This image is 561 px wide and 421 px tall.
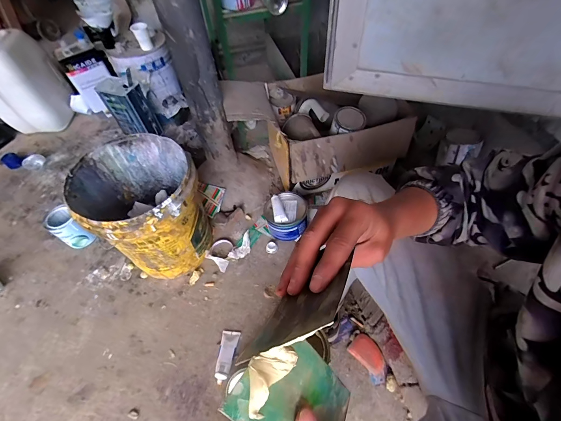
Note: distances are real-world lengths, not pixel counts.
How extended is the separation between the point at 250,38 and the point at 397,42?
120.4 centimetres

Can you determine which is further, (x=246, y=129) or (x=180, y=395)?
(x=246, y=129)

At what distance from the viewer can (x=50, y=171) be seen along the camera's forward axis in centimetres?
126.0

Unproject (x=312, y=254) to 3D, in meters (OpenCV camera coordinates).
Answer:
(0.028, 0.037, 0.236)

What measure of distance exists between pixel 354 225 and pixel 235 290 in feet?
2.443

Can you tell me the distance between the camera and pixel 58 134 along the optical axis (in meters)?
1.397

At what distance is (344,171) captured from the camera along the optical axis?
101.2 centimetres

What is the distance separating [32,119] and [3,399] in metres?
1.152

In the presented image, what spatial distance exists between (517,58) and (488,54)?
44mm

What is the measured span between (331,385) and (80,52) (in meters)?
1.586

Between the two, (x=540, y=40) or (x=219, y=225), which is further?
(x=219, y=225)

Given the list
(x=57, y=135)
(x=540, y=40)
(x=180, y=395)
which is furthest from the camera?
(x=57, y=135)

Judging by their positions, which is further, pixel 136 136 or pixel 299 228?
pixel 299 228

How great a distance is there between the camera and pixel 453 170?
1.259 feet

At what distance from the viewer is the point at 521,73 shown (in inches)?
18.95

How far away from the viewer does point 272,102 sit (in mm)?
1040

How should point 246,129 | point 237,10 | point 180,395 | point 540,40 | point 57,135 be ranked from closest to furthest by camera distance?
point 540,40
point 180,395
point 237,10
point 246,129
point 57,135

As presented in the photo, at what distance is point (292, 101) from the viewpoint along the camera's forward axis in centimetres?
102.6

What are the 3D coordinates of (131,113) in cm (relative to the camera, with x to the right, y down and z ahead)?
(-62.7, -40.6, 120.3)

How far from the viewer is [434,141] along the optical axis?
1014 mm

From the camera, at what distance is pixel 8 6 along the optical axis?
5.764 ft

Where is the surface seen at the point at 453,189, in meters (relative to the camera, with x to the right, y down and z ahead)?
(0.229, -0.028, 0.367)

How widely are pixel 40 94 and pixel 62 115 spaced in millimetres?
124
